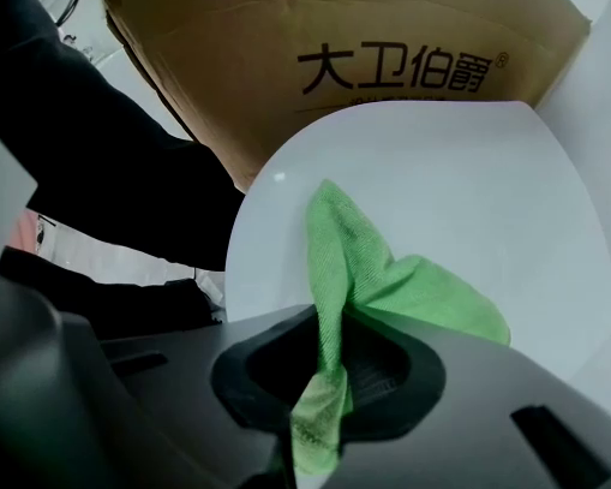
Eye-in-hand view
Q1. Can you tell how far the lid at (457, 182) is from the camera, in metres? Leave out the unit.
A1. 0.121

Q2. Tell me if the cloth at (354, 267) is farther away than the spot at pixel (299, 117).
A2. No.

Q3. Estimate the distance between the camera and the spot at pixel (243, 250). (in metres) Leave out the unit.
A3. 0.141

